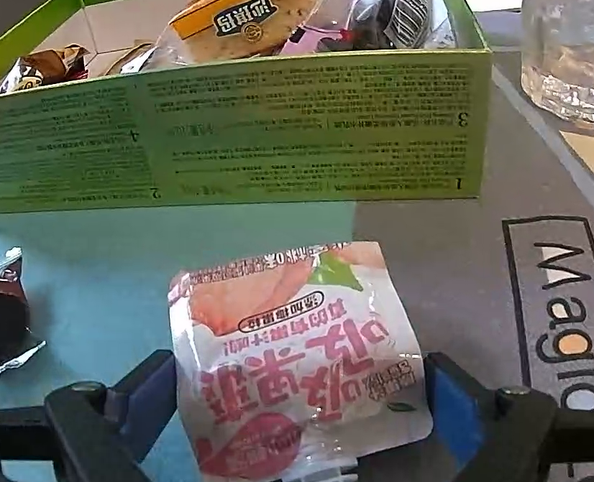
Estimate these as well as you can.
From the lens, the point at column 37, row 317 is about 0.200 m away.
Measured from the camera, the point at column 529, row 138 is 0.245 m away.
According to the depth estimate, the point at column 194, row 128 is 0.209 m from the camera.
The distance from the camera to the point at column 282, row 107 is 0.198 m.
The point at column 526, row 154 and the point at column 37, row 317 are 0.229 m apart.
